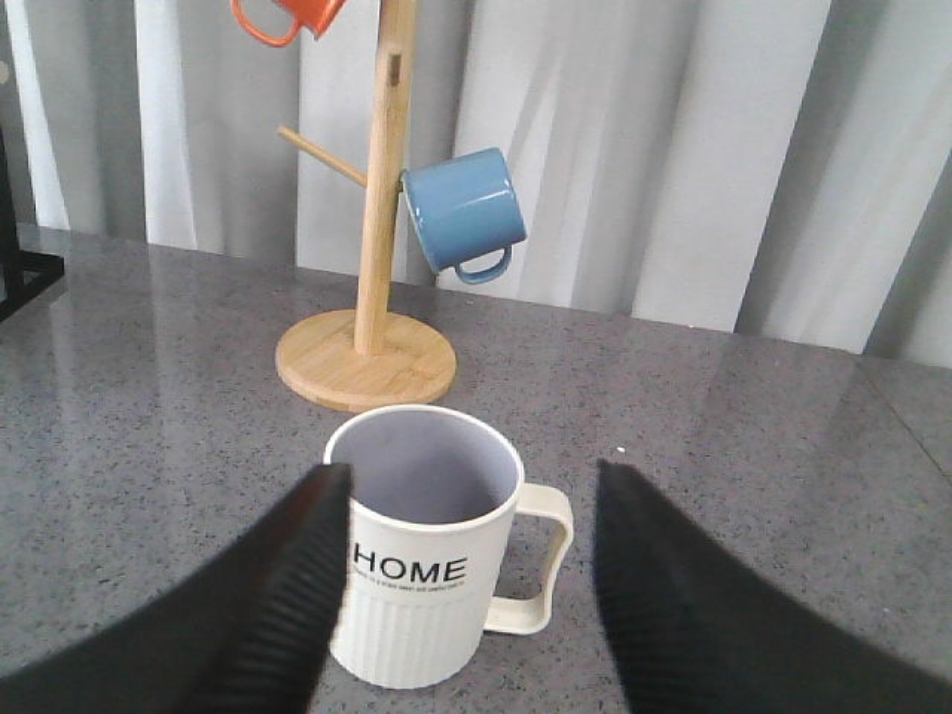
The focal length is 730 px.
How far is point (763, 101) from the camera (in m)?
0.57
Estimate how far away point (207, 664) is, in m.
0.06
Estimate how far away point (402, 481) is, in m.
0.35
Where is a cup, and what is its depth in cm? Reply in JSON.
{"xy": [441, 487], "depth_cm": 35.5}
